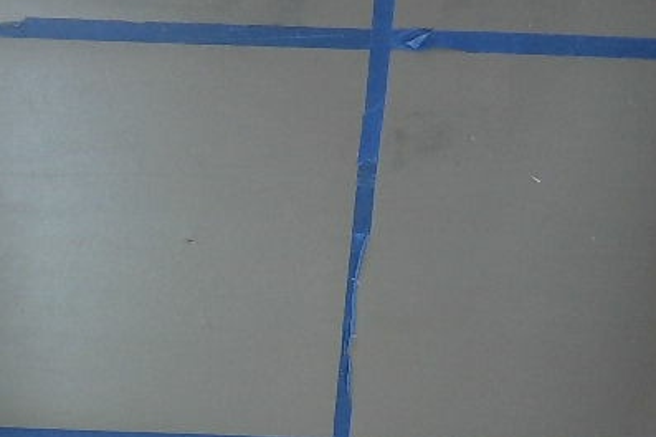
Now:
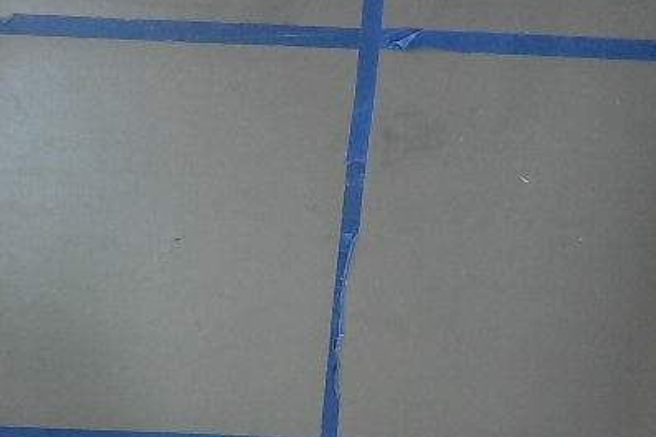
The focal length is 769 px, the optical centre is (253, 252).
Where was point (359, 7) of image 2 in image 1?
[370, 8]
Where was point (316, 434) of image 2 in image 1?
[328, 435]
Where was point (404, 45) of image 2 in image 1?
[415, 45]
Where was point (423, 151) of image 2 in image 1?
[435, 151]
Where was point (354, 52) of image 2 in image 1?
[365, 52]
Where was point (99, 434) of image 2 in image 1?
[112, 435]
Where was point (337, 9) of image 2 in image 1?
[348, 10]
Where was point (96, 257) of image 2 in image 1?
[109, 259]
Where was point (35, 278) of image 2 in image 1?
[48, 280]
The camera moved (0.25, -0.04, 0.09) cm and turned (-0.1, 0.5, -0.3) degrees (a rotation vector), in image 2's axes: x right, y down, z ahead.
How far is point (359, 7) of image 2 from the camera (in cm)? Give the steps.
In image 1: (370, 8)
Lens distortion: small
With the camera's turn undone = (370, 8) rotated by (0.1, -0.5, 0.3) degrees = (364, 7)
Shift in x = 364 − 359 = 5 px, too small to triangulate
Depth ≈ 36.6 cm
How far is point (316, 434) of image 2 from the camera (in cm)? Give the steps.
In image 1: (328, 435)
Lens distortion: small
With the camera's turn undone = (328, 435) rotated by (0.1, -0.5, 0.3) degrees = (320, 434)
Shift in x = 320 − 316 = 4 px, too small to triangulate
Depth ≈ 45.6 cm
